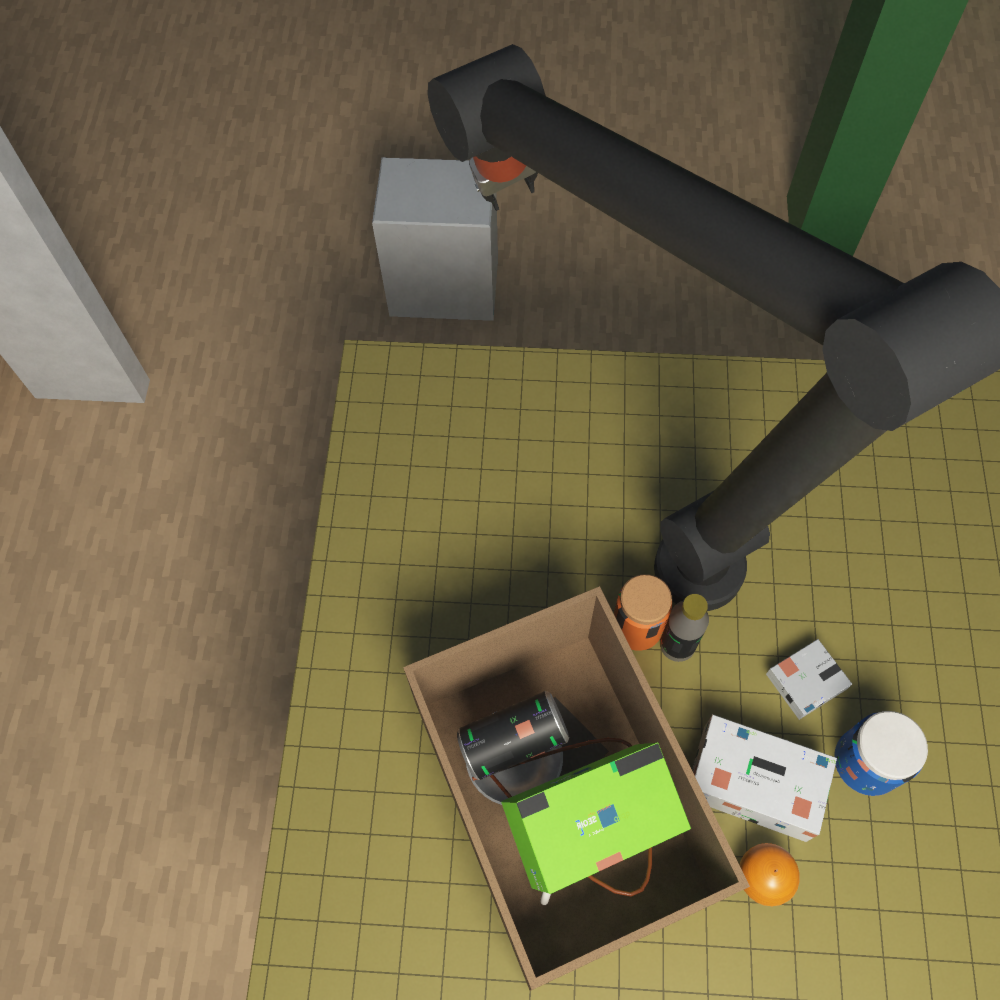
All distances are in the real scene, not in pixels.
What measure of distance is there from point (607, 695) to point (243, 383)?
1459 millimetres

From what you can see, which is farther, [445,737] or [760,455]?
[445,737]

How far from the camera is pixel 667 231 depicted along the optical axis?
957 millimetres

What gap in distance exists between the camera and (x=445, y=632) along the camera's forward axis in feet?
4.742

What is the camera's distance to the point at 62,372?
7.839 feet

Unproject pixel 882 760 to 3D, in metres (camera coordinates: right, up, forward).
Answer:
(0.460, -0.313, 1.255)

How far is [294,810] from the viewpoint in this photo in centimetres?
134.4

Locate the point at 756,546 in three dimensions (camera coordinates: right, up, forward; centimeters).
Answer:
(33.0, -6.0, 134.1)

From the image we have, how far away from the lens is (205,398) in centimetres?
250.2

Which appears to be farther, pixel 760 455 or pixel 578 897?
pixel 578 897

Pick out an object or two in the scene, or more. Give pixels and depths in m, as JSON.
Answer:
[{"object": "can", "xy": [512, 735], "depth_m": 1.222}, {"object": "box", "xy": [808, 679], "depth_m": 1.381}]

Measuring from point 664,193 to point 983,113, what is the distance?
2369 millimetres

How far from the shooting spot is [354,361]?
164.0cm

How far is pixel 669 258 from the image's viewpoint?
2.663m

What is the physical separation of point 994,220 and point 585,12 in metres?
1.296

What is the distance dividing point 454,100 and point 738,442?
2.252 feet

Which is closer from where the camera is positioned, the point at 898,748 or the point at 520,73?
the point at 520,73

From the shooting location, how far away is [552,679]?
1.411 metres
